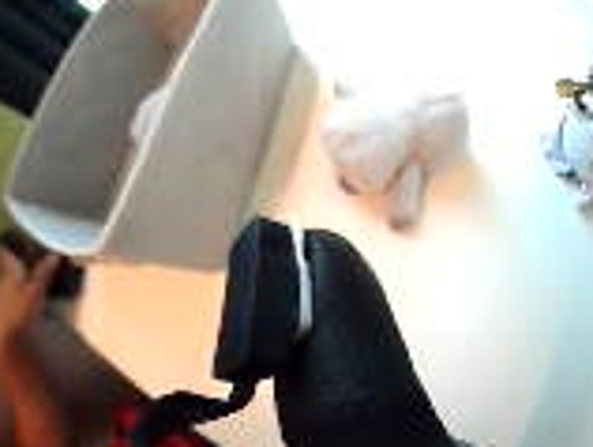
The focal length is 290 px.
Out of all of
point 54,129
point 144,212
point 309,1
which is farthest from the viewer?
point 309,1

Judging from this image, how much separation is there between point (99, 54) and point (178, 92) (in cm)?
27.1

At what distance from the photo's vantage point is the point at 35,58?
15.04 inches

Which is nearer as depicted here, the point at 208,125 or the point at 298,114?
the point at 208,125

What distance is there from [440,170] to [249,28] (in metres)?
0.224

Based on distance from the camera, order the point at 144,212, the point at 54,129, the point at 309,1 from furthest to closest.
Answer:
the point at 309,1
the point at 54,129
the point at 144,212

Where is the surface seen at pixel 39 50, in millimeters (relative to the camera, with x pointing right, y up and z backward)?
(-521, 368, -378)

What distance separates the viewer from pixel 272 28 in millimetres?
277

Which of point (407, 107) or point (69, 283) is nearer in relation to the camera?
point (407, 107)

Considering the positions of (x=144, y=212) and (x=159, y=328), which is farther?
(x=159, y=328)

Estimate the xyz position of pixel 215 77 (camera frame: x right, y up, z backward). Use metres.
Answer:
(-0.059, 0.118, -0.209)

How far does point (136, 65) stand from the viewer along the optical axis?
361mm

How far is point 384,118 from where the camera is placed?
0.735 ft

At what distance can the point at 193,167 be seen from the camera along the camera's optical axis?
211 millimetres

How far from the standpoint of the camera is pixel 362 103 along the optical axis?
0.235 m

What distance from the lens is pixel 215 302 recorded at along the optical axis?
292mm

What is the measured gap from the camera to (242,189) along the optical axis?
287 millimetres

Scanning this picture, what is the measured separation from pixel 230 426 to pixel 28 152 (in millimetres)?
390

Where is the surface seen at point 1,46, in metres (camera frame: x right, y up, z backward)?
(-0.548, 0.342, -0.295)

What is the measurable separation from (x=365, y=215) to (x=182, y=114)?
0.186m

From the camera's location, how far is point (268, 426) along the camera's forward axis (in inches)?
9.93

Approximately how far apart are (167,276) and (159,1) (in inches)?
15.70

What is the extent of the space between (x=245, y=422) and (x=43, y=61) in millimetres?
748
